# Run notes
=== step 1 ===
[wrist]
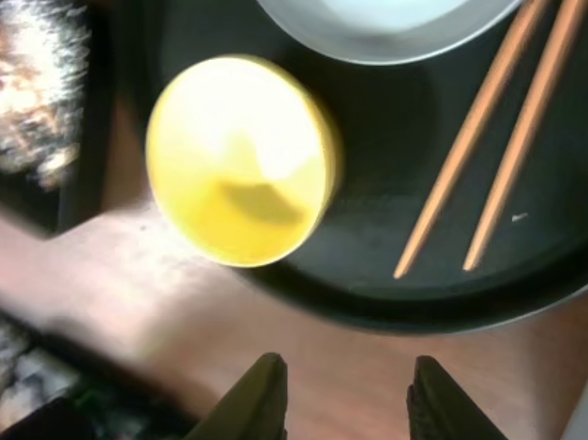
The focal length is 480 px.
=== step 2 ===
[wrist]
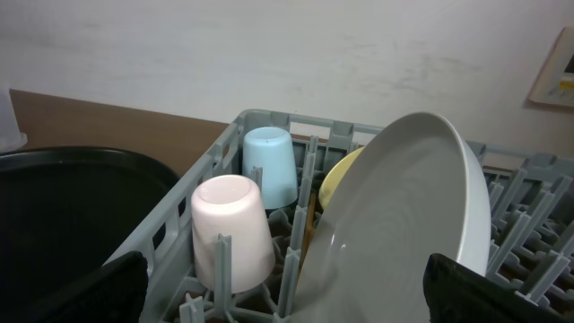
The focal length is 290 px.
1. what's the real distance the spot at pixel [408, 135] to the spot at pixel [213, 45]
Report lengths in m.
0.485 m.
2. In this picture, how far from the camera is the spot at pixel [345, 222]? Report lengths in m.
0.269 m.
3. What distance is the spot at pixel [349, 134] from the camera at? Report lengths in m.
0.440 m.
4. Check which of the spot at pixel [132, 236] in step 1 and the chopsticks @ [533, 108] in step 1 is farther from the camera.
The spot at pixel [132, 236] in step 1.
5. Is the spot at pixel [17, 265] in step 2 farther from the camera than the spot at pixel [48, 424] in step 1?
No.
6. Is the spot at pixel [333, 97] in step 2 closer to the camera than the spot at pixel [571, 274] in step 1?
No.
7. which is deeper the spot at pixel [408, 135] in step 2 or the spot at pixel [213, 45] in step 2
The spot at pixel [213, 45] in step 2.
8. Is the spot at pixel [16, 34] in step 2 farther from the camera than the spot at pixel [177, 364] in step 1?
Yes.
